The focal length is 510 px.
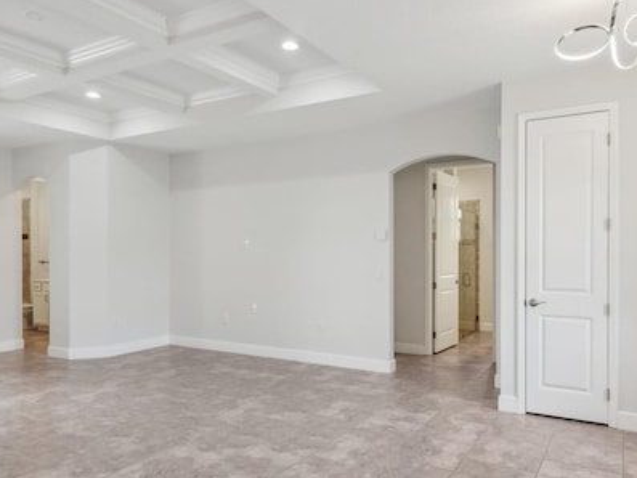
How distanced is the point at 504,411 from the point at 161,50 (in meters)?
3.92

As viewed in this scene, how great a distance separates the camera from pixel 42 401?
15.6ft

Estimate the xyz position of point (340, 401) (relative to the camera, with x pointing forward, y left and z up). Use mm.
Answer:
(4519, -210, -1468)

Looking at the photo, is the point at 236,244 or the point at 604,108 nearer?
the point at 604,108

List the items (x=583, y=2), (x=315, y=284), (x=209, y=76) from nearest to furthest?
1. (x=583, y=2)
2. (x=209, y=76)
3. (x=315, y=284)

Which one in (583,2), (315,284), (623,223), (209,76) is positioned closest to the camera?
(583,2)

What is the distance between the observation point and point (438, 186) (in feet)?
22.0

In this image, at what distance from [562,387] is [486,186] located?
5.35m

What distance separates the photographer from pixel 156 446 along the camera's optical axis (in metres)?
3.57

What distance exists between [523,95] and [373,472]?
10.1 feet

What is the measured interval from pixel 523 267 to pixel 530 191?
2.00 feet

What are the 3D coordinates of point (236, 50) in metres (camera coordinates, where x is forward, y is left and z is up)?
(4.43, 0.67, 1.58)

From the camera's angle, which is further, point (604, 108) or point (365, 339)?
point (365, 339)

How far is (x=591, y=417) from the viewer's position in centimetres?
370

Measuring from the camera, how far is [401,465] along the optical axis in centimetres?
310

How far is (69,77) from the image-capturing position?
185 inches

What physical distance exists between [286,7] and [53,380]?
457 cm

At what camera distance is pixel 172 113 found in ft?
19.3

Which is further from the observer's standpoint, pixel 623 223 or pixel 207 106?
pixel 207 106

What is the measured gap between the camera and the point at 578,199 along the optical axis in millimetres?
3785

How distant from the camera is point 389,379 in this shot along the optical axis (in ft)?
17.4

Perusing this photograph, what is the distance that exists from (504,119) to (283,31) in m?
1.89

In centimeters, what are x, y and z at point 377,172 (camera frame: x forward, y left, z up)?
(575, -68, 75)
